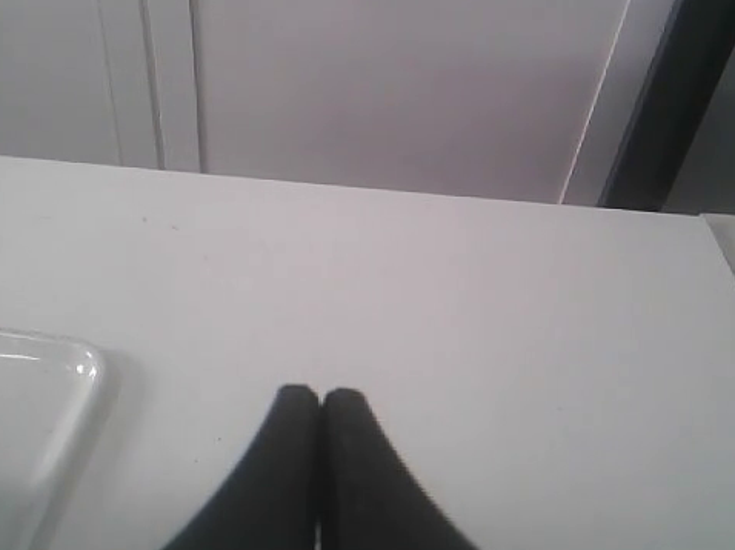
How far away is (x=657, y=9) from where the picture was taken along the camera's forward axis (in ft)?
3.22

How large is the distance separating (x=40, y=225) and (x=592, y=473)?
16.82 inches

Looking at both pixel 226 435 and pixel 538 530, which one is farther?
pixel 226 435

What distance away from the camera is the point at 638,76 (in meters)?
1.04

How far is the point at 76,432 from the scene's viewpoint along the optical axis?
1.410 feet

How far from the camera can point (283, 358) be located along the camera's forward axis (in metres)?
0.49

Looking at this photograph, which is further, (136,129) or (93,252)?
(136,129)

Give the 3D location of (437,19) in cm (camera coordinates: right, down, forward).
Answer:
(9.2, -33.7, 99.7)

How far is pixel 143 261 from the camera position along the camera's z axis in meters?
0.55

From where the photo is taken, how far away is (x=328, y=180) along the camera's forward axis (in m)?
1.18

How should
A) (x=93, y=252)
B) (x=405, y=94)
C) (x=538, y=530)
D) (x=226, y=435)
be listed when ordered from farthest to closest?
(x=405, y=94) > (x=93, y=252) > (x=226, y=435) > (x=538, y=530)

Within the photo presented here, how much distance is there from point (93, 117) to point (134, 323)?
719 mm

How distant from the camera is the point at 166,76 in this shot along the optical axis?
3.501 ft

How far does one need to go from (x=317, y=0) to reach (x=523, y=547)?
0.78m

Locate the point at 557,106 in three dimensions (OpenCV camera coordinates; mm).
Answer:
(265, -237, 1078)

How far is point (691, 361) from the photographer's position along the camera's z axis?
0.52 m

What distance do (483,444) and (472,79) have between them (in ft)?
2.33

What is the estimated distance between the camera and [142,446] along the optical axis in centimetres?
43.2

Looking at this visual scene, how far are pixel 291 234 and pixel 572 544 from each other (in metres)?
0.29

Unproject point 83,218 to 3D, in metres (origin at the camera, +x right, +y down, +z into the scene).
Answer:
(-0.222, -0.044, 0.581)

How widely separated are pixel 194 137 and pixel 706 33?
0.70m

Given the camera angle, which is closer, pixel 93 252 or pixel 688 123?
pixel 93 252

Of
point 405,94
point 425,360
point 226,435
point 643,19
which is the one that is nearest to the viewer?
point 226,435
